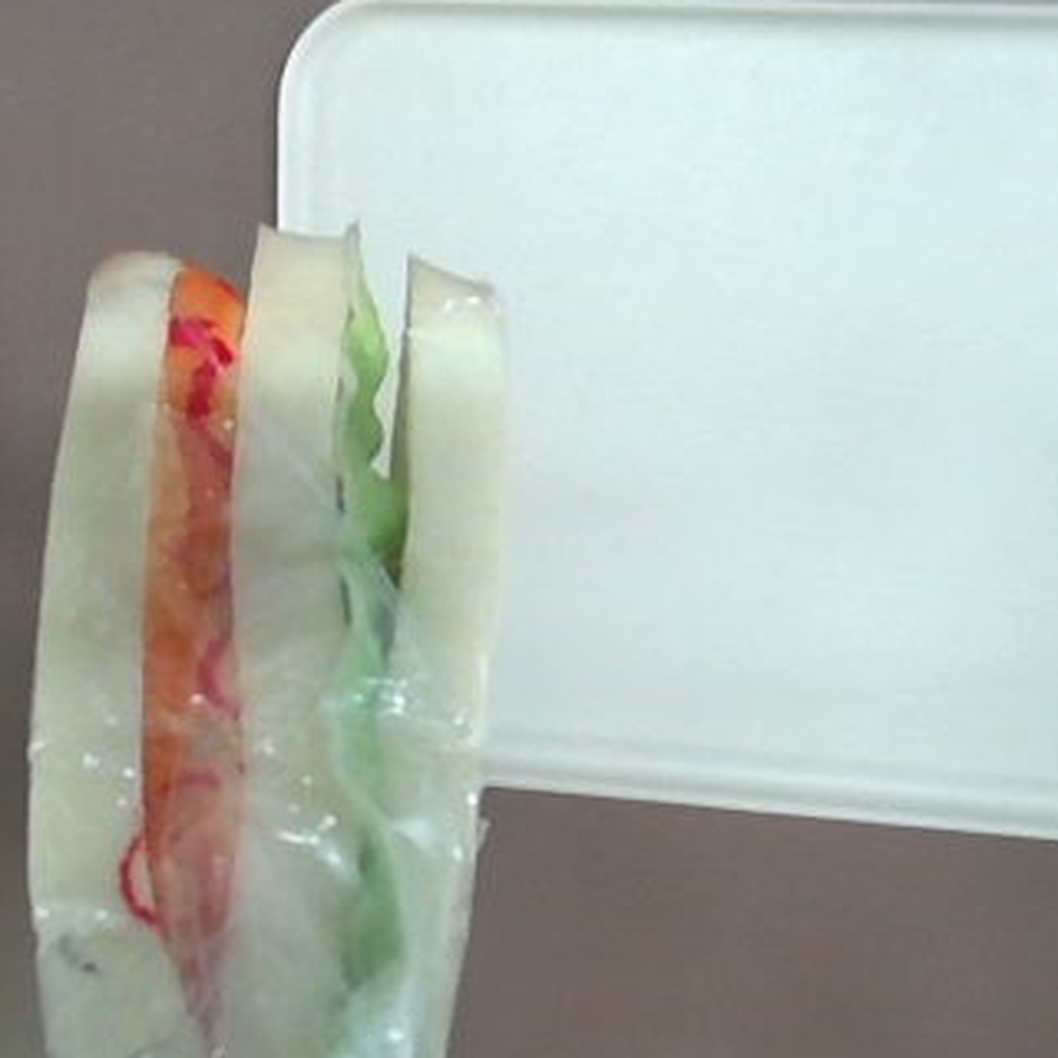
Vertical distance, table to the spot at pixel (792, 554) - 0.0 cm
